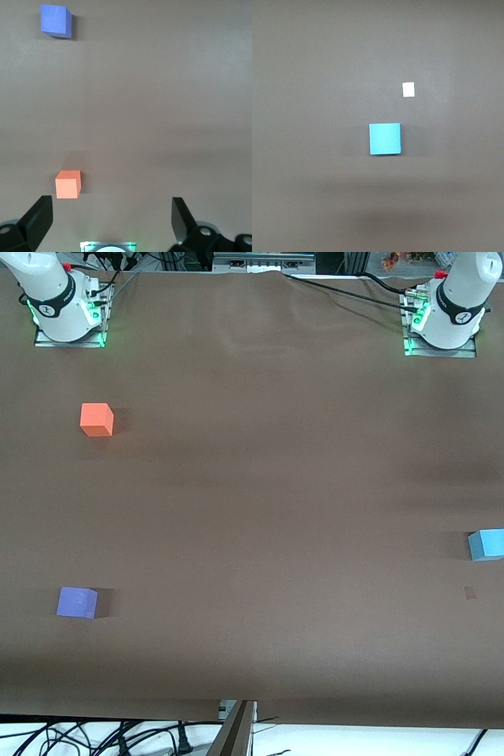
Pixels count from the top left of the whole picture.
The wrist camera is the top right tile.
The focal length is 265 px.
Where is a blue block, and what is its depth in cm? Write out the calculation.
Pixel: (384, 138)
Edges: (369, 138), (401, 138)
Size in pixels = 401 − 369 = 32 px
Physical size ≈ 6.4 cm
Distance = focal length × physical size ÷ size in pixels = 265 × 6.4 ÷ 32 = 53.0 cm
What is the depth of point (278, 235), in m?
0.61
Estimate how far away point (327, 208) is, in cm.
60.3
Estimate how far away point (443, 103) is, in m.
0.57
